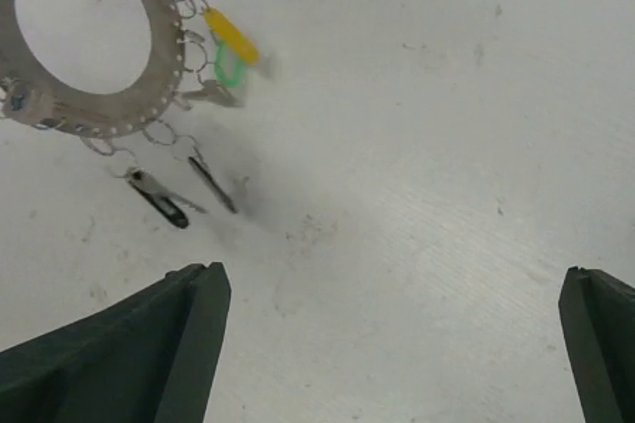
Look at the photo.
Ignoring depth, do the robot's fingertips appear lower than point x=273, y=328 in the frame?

No.

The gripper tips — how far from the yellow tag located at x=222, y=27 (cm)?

The gap from the gripper tips to the yellow tag located at x=222, y=27 is around 36.7 centimeters.

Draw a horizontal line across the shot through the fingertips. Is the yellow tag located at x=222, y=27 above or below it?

In the shot, the yellow tag located at x=222, y=27 is above the fingertips.

